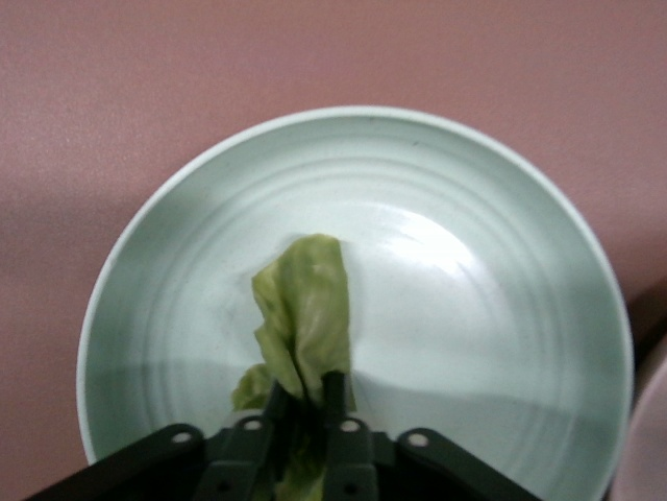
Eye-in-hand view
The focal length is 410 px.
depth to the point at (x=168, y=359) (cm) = 15.7
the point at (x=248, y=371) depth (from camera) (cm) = 15.9
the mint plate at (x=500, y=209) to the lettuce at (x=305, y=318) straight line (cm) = 8.2
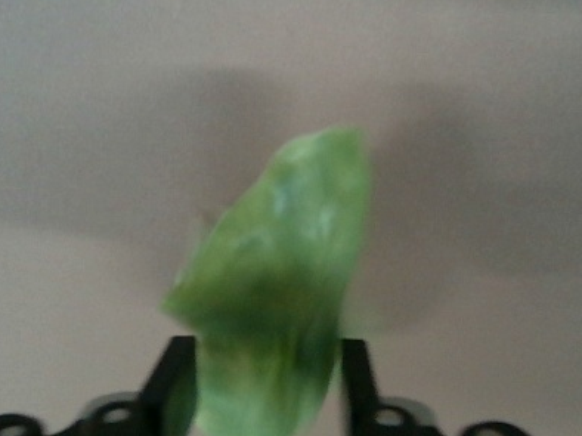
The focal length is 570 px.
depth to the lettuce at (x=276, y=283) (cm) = 16.6
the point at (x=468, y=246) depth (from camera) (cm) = 22.6
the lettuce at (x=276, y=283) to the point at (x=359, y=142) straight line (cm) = 7.0
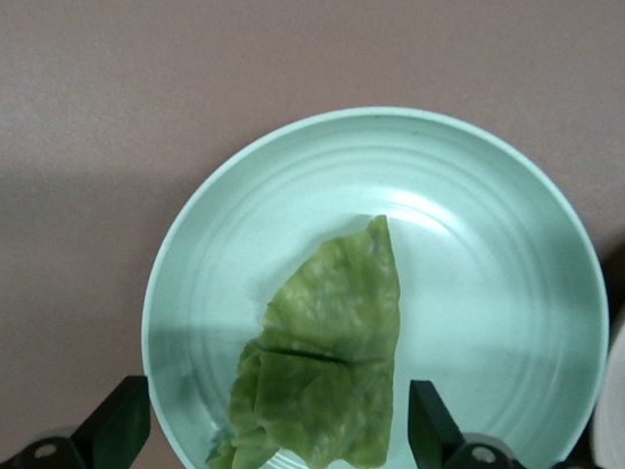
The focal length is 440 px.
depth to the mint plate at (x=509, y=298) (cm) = 20.5
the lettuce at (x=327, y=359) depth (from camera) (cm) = 19.8
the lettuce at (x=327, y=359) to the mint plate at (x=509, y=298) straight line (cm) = 8.9
